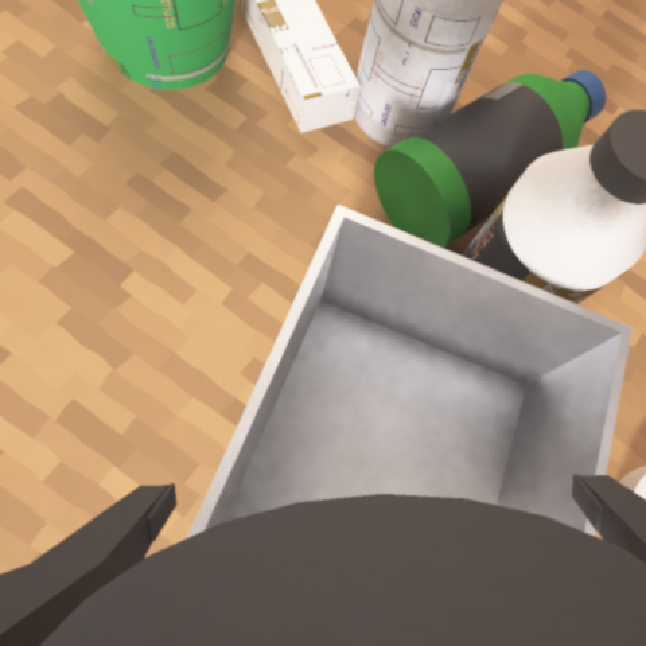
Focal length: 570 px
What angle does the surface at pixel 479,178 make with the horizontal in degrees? 34
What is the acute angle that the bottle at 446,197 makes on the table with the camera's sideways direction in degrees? 37
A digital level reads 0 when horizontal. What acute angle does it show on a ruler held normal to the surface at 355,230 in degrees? 0
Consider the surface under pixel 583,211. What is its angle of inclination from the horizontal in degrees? 60
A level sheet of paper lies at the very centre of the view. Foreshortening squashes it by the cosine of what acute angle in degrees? 21
